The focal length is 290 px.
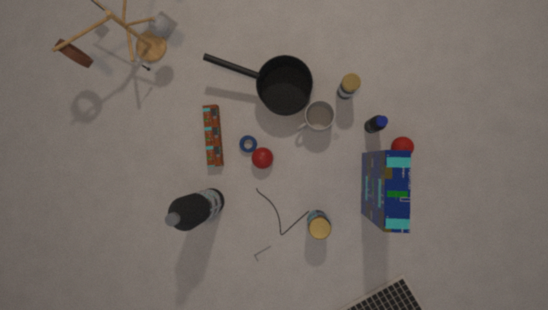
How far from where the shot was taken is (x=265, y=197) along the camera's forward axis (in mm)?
961

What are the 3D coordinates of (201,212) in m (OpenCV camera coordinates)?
(-0.184, 0.145, 0.744)

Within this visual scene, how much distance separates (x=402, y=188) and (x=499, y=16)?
2.264 feet

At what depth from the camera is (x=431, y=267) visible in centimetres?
91.4

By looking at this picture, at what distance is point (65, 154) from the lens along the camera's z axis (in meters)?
1.027

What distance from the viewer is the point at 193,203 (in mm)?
735

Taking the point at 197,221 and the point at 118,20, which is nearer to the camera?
the point at 197,221

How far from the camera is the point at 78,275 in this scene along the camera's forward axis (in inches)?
39.90

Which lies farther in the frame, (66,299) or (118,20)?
(66,299)

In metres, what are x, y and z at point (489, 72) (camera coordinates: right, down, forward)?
(0.669, -0.256, 0.911)

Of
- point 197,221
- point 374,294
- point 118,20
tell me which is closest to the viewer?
point 197,221

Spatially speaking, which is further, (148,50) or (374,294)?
(148,50)

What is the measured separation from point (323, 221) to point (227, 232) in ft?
1.094

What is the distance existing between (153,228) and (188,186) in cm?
18.5

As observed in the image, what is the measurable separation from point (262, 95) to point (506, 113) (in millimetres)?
759

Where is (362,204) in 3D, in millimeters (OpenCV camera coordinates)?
(275, 153, 907)

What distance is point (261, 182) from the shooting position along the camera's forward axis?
0.966 m

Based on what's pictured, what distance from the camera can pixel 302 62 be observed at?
2.853ft

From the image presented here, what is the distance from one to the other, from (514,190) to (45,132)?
1558mm

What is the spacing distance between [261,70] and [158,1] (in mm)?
467

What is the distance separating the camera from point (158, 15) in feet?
2.688

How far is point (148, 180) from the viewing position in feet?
3.277

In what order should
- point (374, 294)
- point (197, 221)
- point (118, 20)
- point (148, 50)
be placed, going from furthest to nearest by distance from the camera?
point (148, 50) → point (374, 294) → point (118, 20) → point (197, 221)
